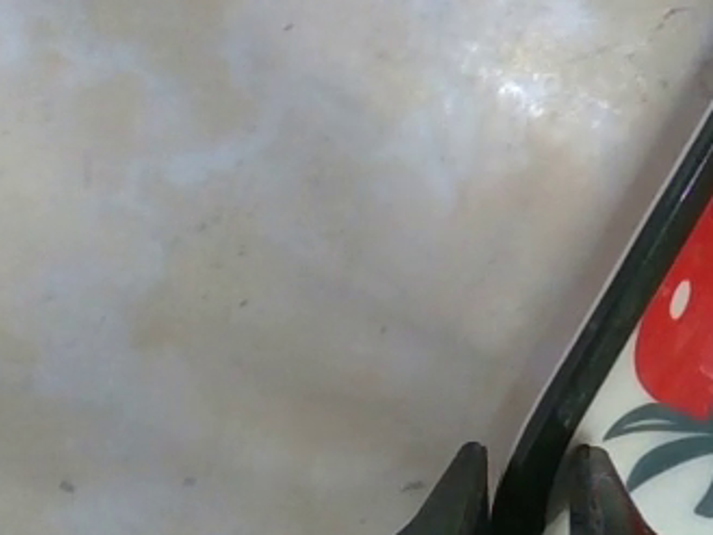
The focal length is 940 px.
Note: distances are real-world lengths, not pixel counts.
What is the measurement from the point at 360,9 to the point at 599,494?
8.4 centimetres

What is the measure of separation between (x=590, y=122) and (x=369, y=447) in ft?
0.212

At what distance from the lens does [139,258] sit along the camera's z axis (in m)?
0.152

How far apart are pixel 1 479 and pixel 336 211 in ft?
0.215

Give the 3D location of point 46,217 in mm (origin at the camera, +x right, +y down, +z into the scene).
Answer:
(-45, -7, 152)

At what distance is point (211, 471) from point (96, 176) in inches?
1.90

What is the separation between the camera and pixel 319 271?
0.153m

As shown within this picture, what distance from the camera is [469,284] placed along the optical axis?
0.153 metres

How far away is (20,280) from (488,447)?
0.077m

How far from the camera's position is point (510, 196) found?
153mm

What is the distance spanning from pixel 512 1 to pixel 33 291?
8.7 centimetres

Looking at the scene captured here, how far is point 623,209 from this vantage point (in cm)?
15.3

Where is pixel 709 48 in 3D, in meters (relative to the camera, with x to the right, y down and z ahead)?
(0.059, -0.037, 0.153)

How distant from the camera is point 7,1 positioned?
15.1 centimetres

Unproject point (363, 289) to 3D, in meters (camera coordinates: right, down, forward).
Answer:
(0.002, 0.004, 0.153)

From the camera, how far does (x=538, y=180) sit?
15.3cm

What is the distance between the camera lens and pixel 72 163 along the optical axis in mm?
152

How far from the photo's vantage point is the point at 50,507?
0.152 meters
